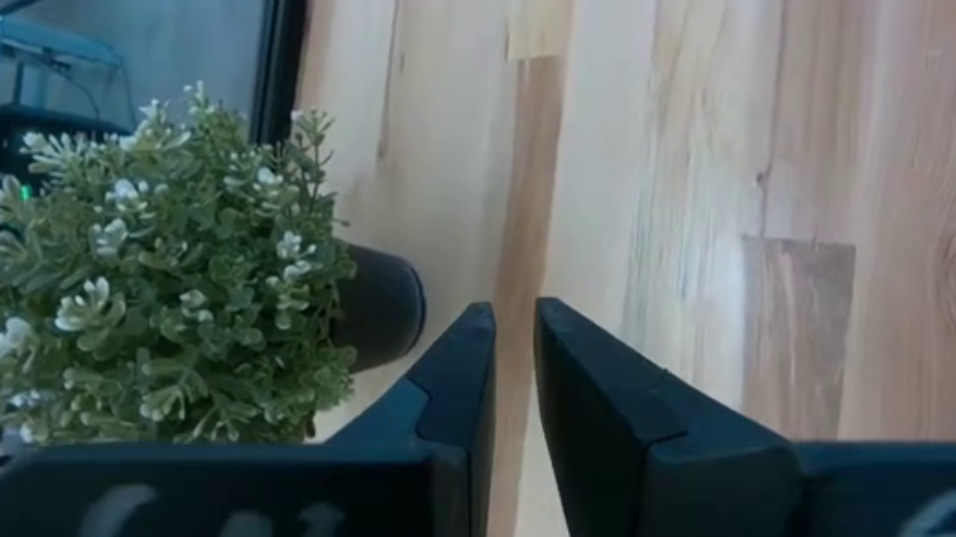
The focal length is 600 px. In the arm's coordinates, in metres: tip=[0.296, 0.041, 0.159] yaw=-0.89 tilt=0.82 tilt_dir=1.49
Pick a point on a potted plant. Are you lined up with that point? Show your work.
Potted plant: at (135, 320)
Going straight down, the gripper lands at: (739, 328)
Error right in the picture ≈ -0.144 m
Error up in the picture ≈ 0.003 m
Picture right, in the arm's axes = (cos(yaw), sin(yaw)) = (cos(-0.89), sin(-0.89)) = (0.629, -0.777)
Picture up, in the arm's axes = (-sin(yaw), cos(yaw)) = (0.777, 0.629)
Move = error right × picture right + error up × picture up = -0.144 × (0.629, -0.777) + 0.003 × (0.777, 0.629) = (-0.088, 0.114) m
Target = tip + move = (0.296, 0.041) + (-0.088, 0.114) = (0.208, 0.155) m
Length of the move = √((-0.088)² + 0.114²) = 0.144 m
Lined up (within 0.02 m)? 0.144 ≥ 0.02, so no
